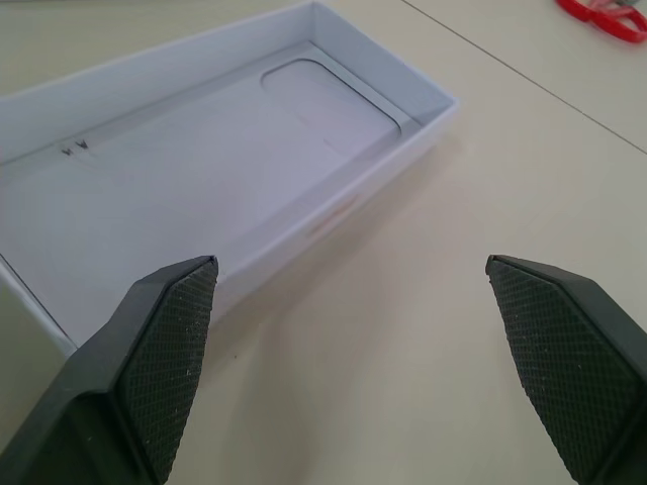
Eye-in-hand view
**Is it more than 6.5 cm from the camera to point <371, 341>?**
yes

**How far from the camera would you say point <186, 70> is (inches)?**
about 8 in

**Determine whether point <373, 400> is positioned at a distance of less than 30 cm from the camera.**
yes

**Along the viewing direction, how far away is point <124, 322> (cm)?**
about 7 cm

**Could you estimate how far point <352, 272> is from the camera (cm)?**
about 16 cm

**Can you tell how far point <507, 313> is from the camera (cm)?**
about 9 cm

